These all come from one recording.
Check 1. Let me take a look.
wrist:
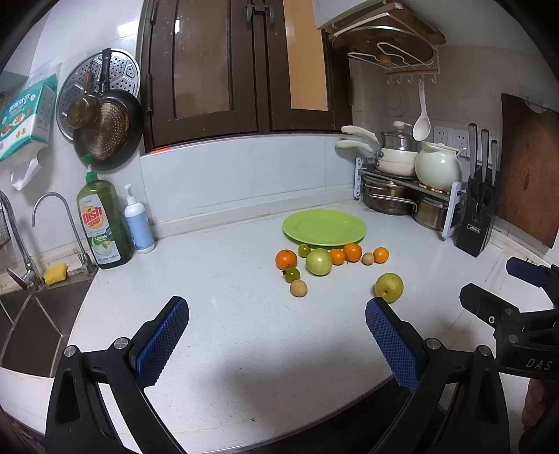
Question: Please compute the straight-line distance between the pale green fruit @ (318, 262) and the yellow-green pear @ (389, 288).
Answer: Approximately 13.3 cm.

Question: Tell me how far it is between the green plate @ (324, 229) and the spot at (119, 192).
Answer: Approximately 57.9 cm.

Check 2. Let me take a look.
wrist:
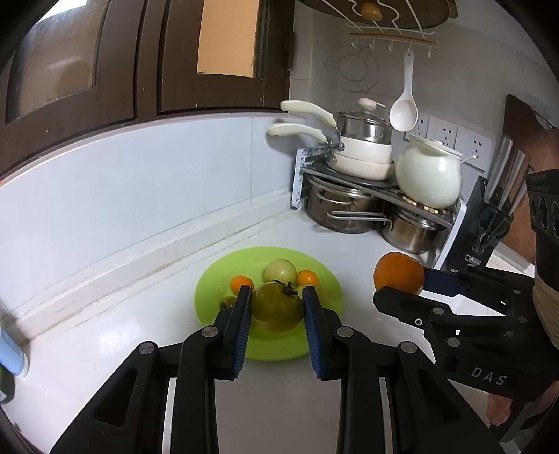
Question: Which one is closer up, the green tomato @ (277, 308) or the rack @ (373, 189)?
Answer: The green tomato.

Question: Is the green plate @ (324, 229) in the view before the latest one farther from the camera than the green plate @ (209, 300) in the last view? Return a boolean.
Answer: True

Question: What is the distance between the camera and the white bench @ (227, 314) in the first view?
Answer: Approximately 31.4 cm.

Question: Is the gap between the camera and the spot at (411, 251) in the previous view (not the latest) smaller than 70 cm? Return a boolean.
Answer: True

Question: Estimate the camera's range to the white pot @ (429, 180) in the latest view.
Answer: Approximately 31.3 cm.

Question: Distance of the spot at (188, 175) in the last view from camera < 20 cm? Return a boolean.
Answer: False

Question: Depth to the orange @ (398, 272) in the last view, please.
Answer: Approximately 12.4 cm.

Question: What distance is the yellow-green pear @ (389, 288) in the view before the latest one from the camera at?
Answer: Approximately 29.2 cm.

